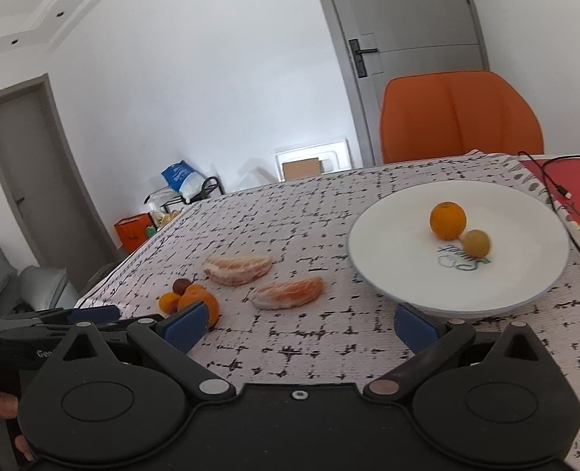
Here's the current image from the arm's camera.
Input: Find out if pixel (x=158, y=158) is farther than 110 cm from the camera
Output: Yes
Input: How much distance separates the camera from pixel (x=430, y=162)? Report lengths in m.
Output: About 0.449 m
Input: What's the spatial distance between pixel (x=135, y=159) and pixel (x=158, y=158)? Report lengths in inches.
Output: About 10.0 in
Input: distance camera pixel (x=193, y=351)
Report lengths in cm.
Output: About 23.3 cm
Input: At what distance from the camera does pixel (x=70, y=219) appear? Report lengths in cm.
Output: About 206.3 cm
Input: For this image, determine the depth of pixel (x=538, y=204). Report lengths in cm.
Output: About 20.0 cm
